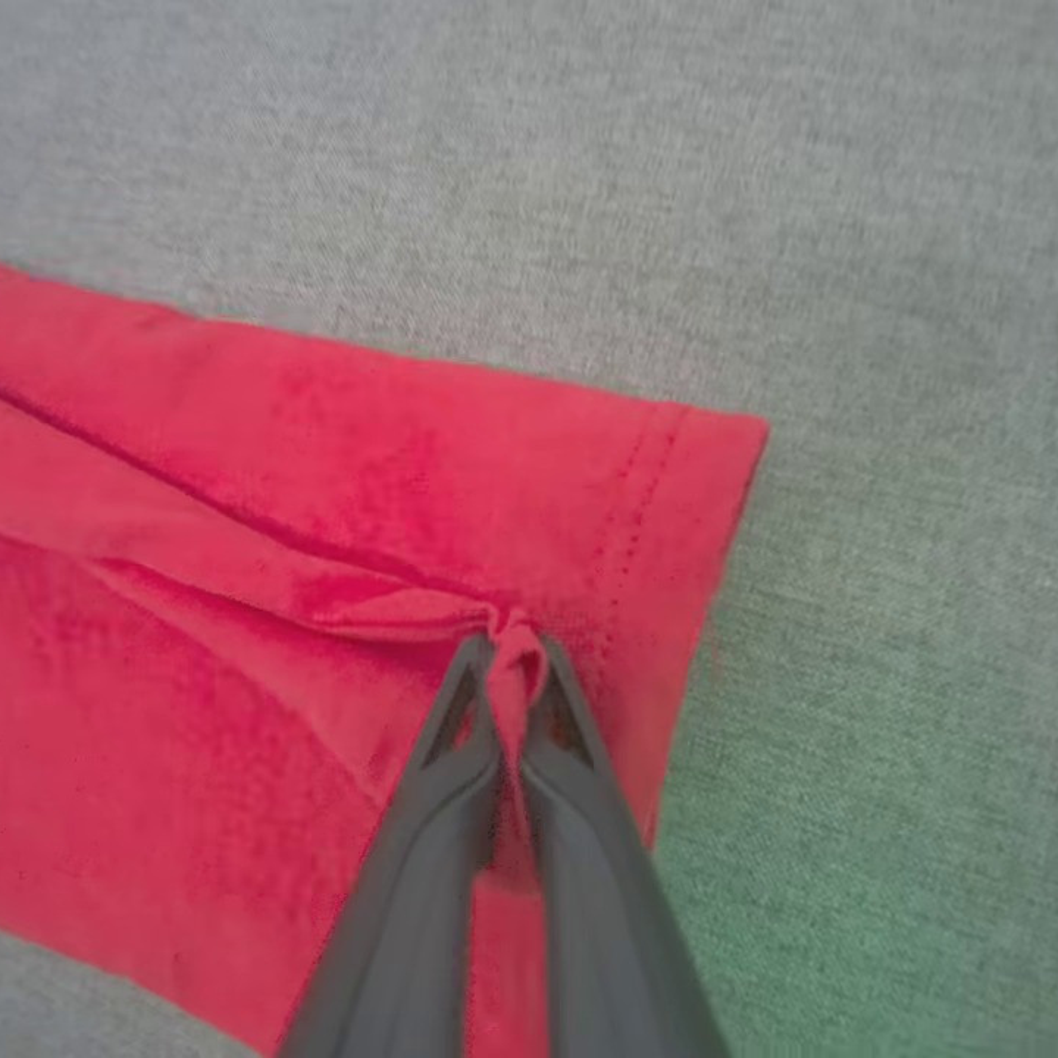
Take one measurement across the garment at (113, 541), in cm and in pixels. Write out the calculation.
Physical size ~ 12.7 cm
Endpoints: (31, 939), (162, 309)
Apparent size = sqrt((162 - 31)**2 + (939 - 309)**2) = 643 px
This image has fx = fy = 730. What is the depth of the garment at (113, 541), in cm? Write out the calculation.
Distance = focal length * physical size / apparent size = 730 * 12.7 / 643 = 14.4 cm
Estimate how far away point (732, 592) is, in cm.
12.5
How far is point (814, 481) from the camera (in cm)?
12.5
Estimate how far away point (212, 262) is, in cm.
15.8
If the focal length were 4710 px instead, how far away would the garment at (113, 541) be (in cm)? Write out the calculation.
Distance = focal length * physical size / apparent size = 4710 * 12.7 / 643 = 93.0 cm
